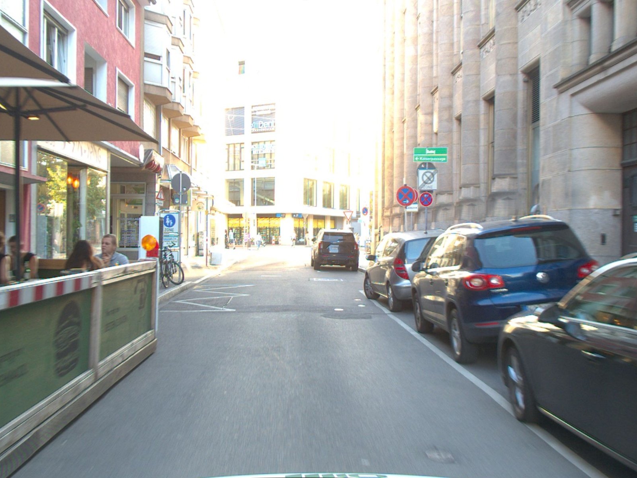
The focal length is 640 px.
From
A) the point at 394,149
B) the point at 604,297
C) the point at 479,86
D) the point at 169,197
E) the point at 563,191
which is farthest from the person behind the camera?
the point at 394,149

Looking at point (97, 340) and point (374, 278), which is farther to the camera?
point (374, 278)

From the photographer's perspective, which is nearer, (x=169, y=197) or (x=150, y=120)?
(x=150, y=120)

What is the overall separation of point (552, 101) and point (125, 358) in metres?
10.2

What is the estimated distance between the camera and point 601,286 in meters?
4.42

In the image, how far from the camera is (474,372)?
7.45 m

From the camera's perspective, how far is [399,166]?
34.0 metres

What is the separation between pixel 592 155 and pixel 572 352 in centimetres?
869

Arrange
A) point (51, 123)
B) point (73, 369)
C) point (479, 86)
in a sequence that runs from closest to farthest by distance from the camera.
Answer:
point (73, 369), point (51, 123), point (479, 86)

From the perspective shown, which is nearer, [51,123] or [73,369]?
[73,369]

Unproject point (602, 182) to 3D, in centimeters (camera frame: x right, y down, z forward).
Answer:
(528, -101, 1212)

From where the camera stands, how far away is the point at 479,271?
301 inches

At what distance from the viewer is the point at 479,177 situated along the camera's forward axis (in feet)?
67.3

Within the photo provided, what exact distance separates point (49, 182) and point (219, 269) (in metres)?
12.5

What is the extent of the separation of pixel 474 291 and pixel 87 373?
4316mm

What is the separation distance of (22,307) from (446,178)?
20953mm

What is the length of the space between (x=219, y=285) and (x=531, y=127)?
978 centimetres

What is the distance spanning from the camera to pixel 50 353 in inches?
190

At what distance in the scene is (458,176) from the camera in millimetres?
23730

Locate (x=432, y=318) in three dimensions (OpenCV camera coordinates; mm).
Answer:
(1720, 1148, 9746)

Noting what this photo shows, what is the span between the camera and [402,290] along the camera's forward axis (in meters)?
13.1

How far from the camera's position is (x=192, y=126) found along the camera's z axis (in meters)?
33.0

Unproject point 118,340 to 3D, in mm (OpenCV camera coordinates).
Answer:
(-2130, 1032, 6804)
